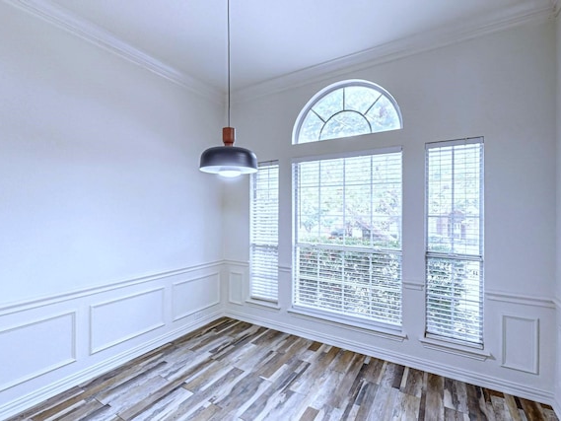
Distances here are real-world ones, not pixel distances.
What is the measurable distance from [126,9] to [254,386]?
10.8ft

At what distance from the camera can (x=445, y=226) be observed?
251cm

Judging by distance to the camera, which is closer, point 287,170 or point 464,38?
point 464,38

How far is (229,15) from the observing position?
2.34 m

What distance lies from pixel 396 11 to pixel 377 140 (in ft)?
3.55

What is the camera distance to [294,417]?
6.65ft

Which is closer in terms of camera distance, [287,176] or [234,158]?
[234,158]

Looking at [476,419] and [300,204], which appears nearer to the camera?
[476,419]

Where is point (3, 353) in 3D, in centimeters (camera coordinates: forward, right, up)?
(206, -199, -103)

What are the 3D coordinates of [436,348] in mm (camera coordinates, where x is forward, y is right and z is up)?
(2531, 1435, -1271)

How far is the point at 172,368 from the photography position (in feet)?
8.79

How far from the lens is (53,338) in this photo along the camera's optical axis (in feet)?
7.56

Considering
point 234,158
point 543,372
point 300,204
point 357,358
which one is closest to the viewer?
point 234,158

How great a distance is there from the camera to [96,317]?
258cm

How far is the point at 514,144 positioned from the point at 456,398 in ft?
6.87

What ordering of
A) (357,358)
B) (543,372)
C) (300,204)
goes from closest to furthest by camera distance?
(543,372) → (357,358) → (300,204)

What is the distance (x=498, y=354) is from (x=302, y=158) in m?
2.61

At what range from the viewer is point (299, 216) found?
339cm

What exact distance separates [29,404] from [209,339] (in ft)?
5.05

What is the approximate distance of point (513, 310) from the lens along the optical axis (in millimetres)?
2233

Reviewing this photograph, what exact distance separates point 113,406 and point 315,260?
7.25 feet

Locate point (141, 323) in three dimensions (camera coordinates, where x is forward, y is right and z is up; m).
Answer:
(2.97, -1.46, -1.19)

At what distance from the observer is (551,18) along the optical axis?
210 centimetres
